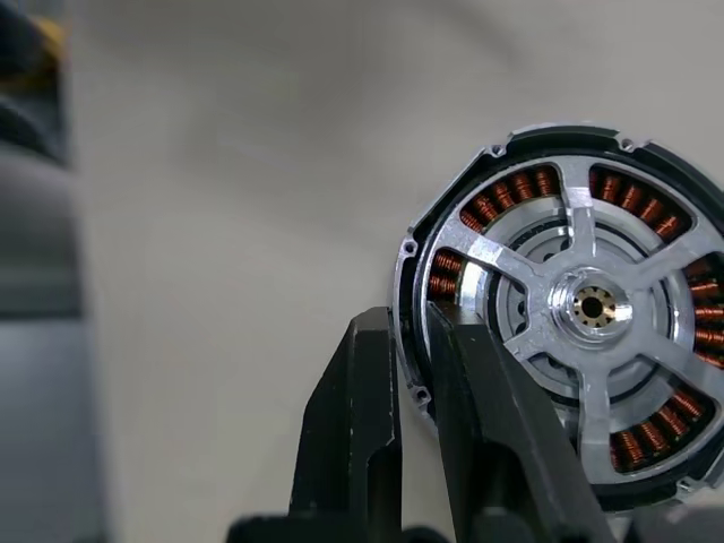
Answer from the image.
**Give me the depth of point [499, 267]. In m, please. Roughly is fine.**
The distance from the camera to point [499, 267] is 0.11 meters.

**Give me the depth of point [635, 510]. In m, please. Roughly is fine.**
The distance from the camera to point [635, 510] is 0.09 meters.

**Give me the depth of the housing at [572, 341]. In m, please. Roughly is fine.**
The distance from the camera to the housing at [572, 341] is 0.10 meters.

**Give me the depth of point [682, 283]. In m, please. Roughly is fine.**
The distance from the camera to point [682, 283] is 0.10 meters.

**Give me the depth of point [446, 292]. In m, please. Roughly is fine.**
The distance from the camera to point [446, 292] is 0.11 meters.

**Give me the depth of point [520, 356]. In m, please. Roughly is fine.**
The distance from the camera to point [520, 356] is 0.10 meters.

